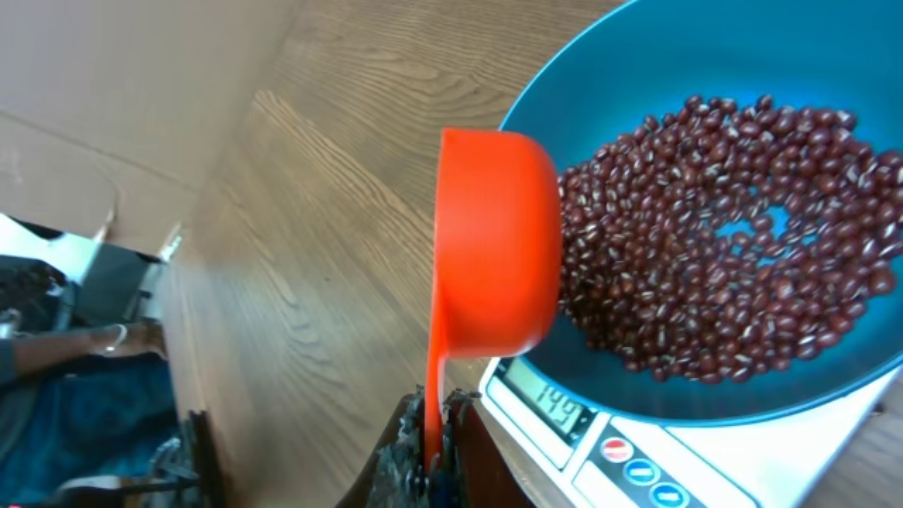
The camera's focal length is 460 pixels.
What side-to-side motion aligns the claw with the white scale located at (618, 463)? Write numbers in words.
Answer:
Right: eight centimetres.
How far is the orange scoop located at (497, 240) displaced sideways from the gripper fingers? Write numbers in words.
Answer:
Right: one centimetre.
What move in the plane at right angles to the fingers makes the tool tip face the blue bowl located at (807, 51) head-on? Write numbers in words.
Answer:
Right: fourteen centimetres, up: seven centimetres.
